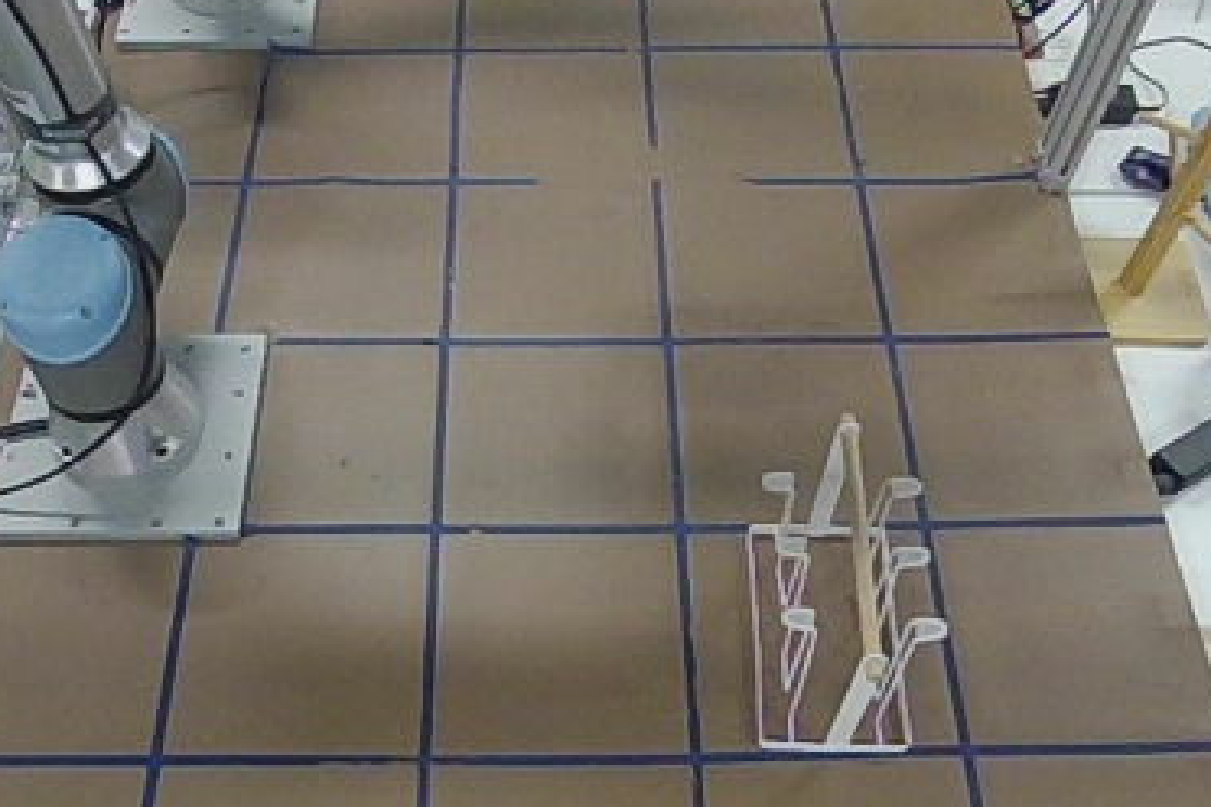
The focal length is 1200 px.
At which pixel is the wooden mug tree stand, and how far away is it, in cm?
(1150, 284), 140.7 cm
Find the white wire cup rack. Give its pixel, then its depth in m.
(835, 639), 1.115 m
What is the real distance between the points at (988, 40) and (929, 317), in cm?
49.8
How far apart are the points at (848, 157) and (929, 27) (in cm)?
27.7
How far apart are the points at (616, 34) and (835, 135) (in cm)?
32.6
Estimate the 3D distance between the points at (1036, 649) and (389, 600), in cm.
60.6
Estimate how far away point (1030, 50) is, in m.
1.574
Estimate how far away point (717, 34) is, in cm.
156.0
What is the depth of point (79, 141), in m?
1.033
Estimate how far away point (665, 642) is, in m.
1.116
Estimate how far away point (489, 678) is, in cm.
110.0
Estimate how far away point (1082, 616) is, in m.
1.124
